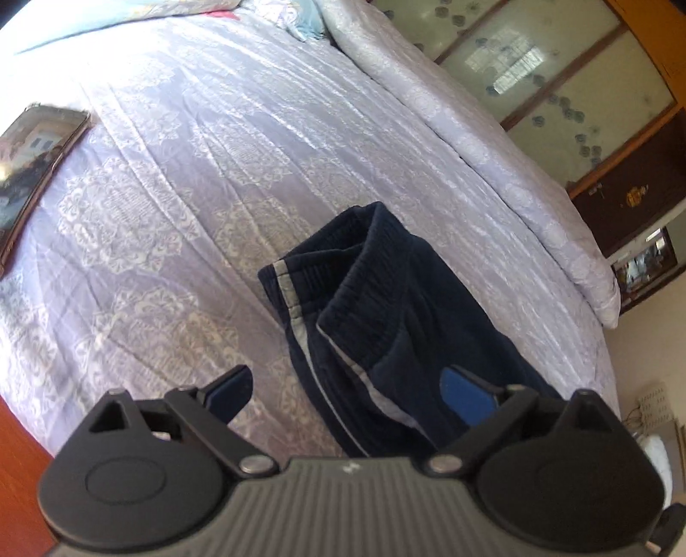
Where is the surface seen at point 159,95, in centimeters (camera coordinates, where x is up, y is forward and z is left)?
(20.6, 23.8, 19.7)

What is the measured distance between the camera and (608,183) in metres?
1.70

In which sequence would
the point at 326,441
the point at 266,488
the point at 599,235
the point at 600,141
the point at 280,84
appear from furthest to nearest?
the point at 599,235, the point at 600,141, the point at 280,84, the point at 326,441, the point at 266,488

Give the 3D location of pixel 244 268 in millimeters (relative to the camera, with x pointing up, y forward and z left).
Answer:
(18, 209, 72)

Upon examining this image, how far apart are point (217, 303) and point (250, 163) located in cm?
15.1

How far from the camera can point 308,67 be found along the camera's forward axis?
1.612 ft

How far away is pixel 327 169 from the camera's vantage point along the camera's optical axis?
1.094 ft

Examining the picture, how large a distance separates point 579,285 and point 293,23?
1224 mm

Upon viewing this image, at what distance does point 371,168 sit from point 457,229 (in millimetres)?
172

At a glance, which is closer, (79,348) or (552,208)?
(79,348)

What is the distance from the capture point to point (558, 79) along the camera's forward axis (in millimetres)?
1396

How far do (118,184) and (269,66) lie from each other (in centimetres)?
37.6

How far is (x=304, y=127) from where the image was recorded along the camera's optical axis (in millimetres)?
355

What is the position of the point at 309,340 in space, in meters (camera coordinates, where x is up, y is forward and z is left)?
(-0.024, 0.169, 0.022)

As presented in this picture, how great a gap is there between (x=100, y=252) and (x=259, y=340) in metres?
0.12

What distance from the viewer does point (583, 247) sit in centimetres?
91.6

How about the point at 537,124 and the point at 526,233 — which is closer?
the point at 526,233

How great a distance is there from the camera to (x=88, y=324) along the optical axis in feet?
0.41

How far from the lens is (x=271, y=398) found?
0.566ft

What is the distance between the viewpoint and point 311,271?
0.18m

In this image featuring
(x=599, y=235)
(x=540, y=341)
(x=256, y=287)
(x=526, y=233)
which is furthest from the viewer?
(x=599, y=235)

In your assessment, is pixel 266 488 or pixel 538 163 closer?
pixel 266 488

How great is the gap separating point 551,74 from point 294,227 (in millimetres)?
2244
